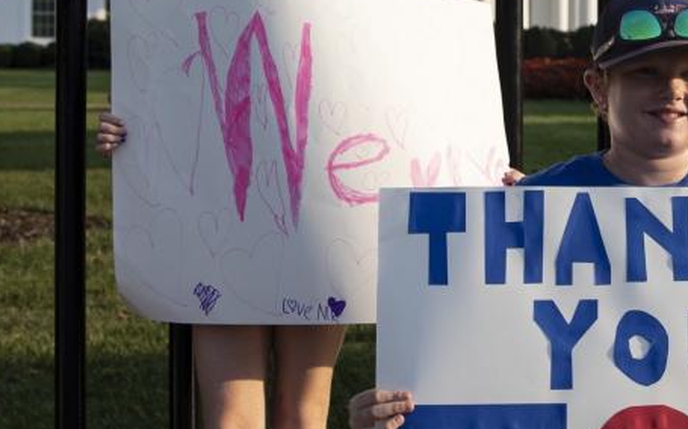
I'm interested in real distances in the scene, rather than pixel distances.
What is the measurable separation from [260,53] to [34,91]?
28149 millimetres

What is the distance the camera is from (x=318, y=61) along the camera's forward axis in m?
2.53

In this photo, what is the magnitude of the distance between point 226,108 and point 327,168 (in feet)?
0.65

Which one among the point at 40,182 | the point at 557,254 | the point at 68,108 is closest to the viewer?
the point at 557,254

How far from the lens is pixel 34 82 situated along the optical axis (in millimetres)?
34521

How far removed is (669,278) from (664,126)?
0.25 meters

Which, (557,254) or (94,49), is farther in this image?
(94,49)

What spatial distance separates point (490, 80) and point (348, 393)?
307 cm

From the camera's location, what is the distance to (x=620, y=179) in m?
2.32

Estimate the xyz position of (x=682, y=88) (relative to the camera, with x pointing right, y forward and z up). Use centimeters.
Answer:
(51, 223, 19)

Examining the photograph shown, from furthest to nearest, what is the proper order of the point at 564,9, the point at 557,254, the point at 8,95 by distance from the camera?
the point at 564,9
the point at 8,95
the point at 557,254

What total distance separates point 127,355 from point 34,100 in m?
20.5

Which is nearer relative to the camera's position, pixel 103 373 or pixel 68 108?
pixel 68 108

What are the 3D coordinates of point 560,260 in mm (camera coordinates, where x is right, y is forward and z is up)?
(314, 2150, -67)

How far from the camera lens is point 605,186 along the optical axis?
2.21 m

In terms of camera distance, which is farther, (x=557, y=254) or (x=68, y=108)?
(x=68, y=108)

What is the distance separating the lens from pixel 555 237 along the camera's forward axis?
215 centimetres

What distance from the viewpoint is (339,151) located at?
2.52m

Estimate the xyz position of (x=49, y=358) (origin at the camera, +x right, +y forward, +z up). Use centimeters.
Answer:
(-122, 629, -60)

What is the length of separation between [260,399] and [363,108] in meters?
0.55

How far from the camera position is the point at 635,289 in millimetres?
2146

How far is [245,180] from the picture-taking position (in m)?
2.51

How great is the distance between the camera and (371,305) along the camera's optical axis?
255cm
